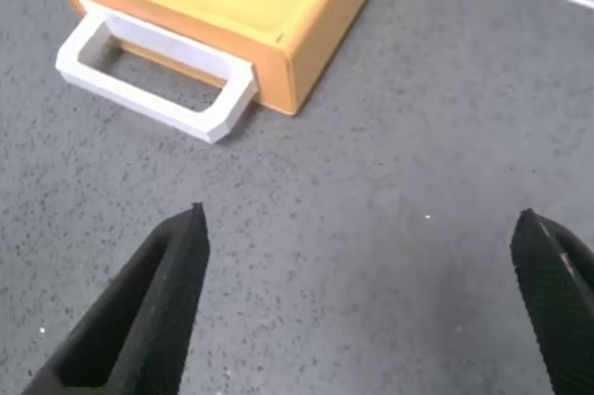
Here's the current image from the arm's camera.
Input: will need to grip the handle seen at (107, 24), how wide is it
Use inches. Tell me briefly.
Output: The handle seen at (107, 24) is approximately 2.4 inches in width.
